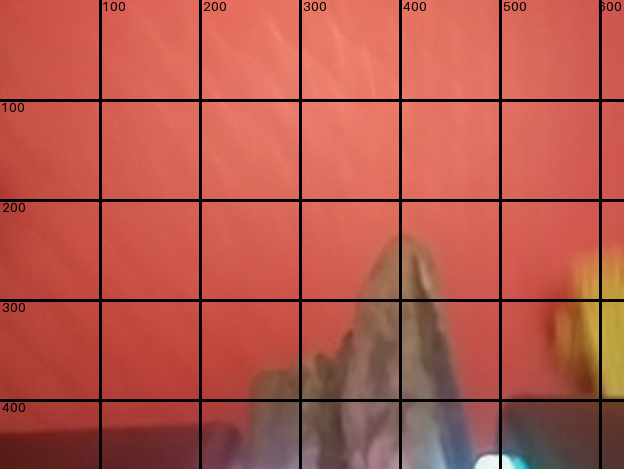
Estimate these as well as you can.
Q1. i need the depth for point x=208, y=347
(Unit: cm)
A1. 15.4 cm

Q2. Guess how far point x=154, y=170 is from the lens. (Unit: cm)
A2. 15.4 cm

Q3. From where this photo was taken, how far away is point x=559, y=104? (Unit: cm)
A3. 15.6 cm

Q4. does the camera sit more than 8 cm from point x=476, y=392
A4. Yes

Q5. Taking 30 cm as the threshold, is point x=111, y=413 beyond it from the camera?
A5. No

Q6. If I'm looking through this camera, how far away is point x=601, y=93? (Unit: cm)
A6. 15.7 cm

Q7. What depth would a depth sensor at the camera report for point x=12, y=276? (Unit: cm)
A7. 15.3 cm

